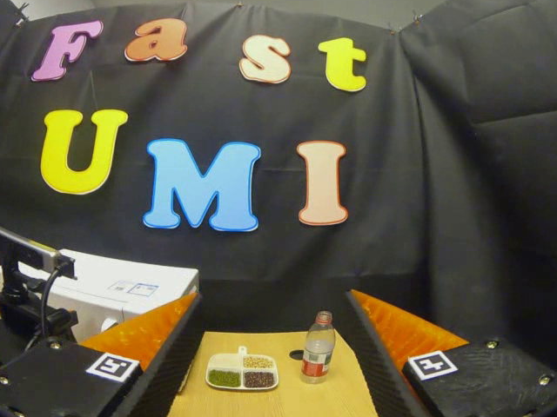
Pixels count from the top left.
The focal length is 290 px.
Prompt: Any idea how far the point at (205, 185) is from the point at (455, 201)? Use mm. Answer in JSON.
Response: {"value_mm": 753}

Prompt: From the camera's point of view, which is nearer: the point at (205, 185) or the point at (151, 291)? Answer in JSON.
Response: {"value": "point at (151, 291)"}

Prompt: What's the camera depth reading for the point at (159, 162)? Use mm. Answer in JSON.
Response: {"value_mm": 770}

